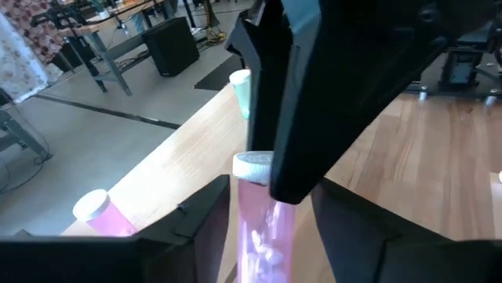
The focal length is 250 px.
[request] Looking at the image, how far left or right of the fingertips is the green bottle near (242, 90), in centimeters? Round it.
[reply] Left by 2 centimeters
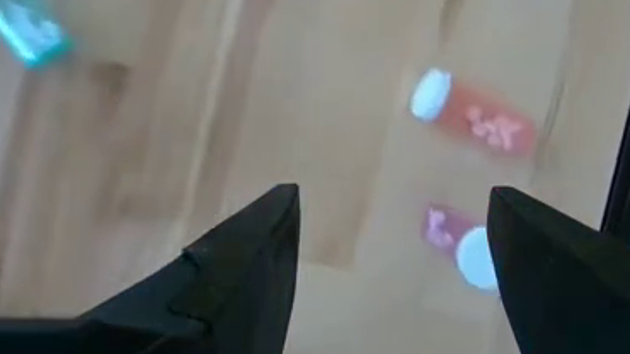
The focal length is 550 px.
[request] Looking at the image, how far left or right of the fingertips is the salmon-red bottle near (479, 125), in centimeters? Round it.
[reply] Right by 6 centimeters
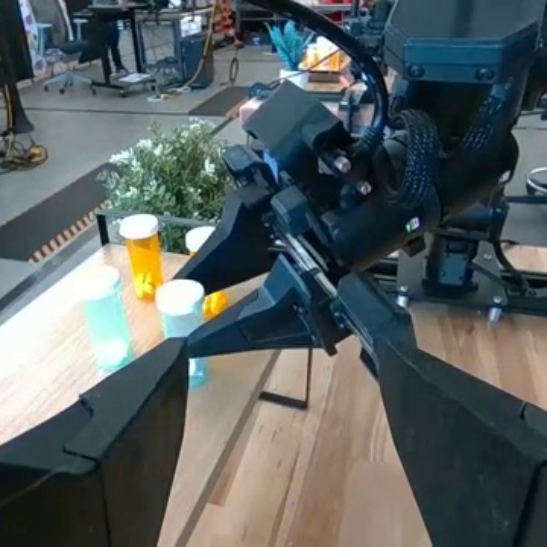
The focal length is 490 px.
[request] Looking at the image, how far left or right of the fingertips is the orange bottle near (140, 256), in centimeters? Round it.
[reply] Left by 9 centimeters
